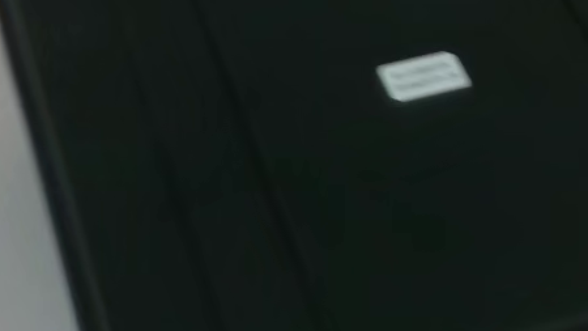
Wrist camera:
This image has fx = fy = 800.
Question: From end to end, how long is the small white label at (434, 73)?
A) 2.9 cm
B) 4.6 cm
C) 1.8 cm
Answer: A) 2.9 cm

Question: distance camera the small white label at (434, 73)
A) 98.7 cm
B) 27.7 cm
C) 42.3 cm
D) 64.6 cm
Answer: B) 27.7 cm

